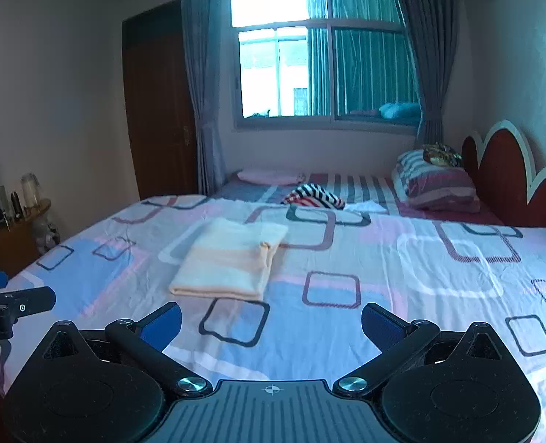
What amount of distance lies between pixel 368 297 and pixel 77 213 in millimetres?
2648

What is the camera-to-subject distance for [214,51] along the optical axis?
79.33 inches

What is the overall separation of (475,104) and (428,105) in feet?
1.502

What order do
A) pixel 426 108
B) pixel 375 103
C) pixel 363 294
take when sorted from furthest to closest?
pixel 375 103
pixel 426 108
pixel 363 294

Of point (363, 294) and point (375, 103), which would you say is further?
point (375, 103)

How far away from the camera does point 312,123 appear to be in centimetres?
220.3

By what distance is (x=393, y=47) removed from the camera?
1852 mm

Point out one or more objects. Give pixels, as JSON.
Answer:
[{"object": "wooden side table", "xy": [12, 235]}]

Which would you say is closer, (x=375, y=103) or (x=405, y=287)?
(x=405, y=287)

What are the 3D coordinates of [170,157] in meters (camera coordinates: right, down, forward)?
(-1.026, -0.654, 2.572)

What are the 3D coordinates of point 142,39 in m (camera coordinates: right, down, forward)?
(-1.345, -1.933, 2.140)

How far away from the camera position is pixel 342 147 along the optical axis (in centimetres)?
219.4

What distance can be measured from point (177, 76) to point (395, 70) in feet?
6.514

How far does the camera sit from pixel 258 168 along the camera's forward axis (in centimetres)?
235.7

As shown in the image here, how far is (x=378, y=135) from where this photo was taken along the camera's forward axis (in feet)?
6.828

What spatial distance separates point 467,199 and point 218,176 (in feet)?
6.555

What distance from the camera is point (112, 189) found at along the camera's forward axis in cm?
254.5

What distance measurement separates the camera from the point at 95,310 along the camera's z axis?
16.52 inches
